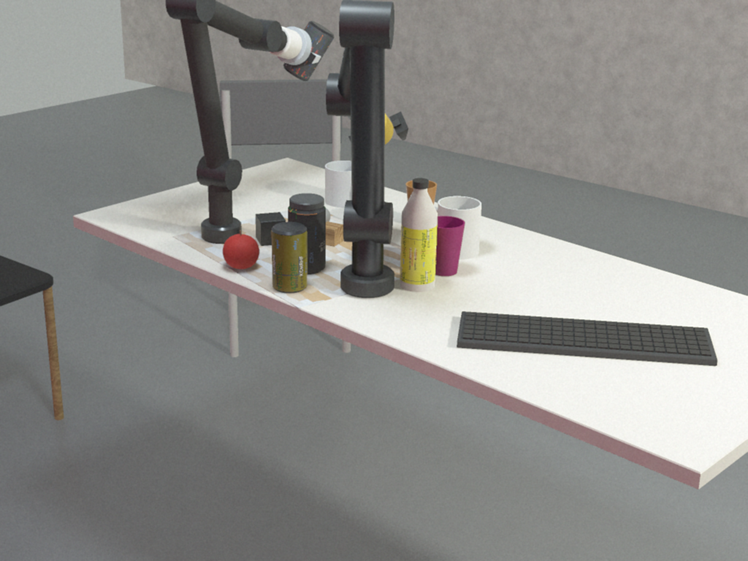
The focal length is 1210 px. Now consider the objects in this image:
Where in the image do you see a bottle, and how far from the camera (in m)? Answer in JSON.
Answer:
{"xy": [418, 240], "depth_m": 2.255}

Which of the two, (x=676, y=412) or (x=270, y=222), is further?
(x=270, y=222)

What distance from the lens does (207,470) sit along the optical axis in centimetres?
340.9

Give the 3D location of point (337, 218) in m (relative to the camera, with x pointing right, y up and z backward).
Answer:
(-0.081, 0.136, -2.669)

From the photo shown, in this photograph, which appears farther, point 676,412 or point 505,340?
point 505,340

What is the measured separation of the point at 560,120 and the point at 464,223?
3.754 meters

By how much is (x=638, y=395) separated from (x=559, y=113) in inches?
164.78

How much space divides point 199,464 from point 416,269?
1406mm

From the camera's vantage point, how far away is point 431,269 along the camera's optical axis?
7.509 ft

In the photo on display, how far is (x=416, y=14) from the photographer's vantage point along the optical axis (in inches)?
248.29

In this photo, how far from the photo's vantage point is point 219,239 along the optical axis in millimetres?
2503

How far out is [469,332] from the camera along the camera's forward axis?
2087 millimetres

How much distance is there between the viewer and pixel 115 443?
3.542m

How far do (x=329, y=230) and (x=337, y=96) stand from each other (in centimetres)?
36.8

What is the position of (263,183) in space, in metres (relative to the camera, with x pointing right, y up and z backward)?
(-0.264, 0.231, -2.897)

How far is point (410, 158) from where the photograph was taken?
247.38 inches

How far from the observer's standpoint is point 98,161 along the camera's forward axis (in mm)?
6141

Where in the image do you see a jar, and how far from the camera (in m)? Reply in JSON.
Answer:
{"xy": [315, 225], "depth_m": 2.322}

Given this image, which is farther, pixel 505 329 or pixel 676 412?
pixel 505 329
